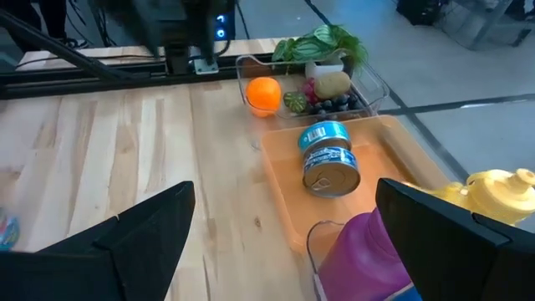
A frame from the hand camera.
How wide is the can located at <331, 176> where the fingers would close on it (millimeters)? 78
